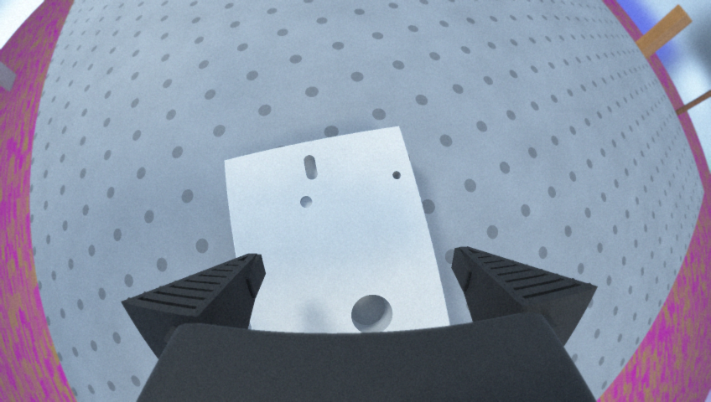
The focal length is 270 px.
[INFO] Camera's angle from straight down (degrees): 13
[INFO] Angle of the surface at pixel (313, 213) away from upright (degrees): 90
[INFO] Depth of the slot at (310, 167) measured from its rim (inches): 0.3
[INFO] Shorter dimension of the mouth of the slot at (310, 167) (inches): 0.2
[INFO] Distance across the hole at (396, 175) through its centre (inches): 0.2
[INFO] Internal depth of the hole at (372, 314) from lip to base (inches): 0.8
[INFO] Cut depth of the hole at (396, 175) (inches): 0.3
